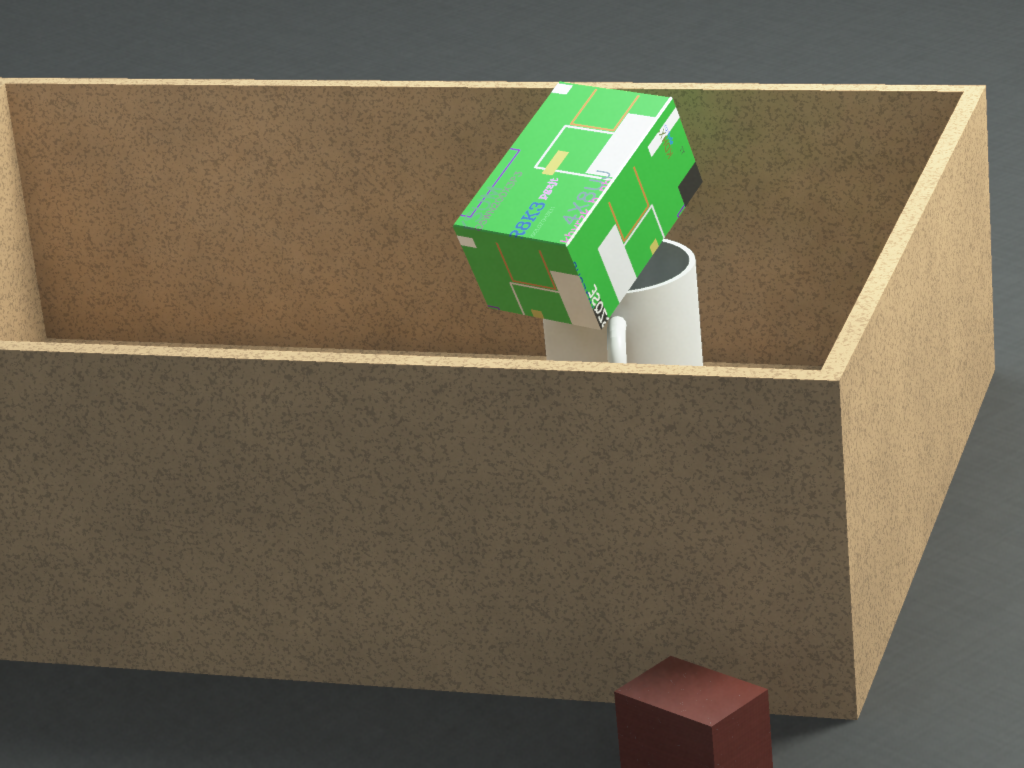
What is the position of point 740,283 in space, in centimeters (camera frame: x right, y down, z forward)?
(13.1, -5.8, 178.8)

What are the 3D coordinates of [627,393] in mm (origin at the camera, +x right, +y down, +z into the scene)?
(52, 4, 1394)

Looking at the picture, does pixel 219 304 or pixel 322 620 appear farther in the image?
pixel 219 304

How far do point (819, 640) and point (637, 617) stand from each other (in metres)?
0.09

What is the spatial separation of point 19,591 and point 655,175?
407 millimetres

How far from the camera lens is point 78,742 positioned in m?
1.48

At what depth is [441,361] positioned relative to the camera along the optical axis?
1421 mm

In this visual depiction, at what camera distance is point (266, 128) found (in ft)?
6.03

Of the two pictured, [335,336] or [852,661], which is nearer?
[852,661]

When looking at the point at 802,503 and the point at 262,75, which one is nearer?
the point at 802,503

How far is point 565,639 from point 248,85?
508 mm

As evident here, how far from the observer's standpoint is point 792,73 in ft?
7.54

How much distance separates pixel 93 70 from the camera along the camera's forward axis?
8.091 feet

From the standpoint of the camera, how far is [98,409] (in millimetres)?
1481

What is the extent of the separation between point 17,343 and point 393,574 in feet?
0.69

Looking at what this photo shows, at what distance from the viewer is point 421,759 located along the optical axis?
1.43m

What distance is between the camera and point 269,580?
1.49 m
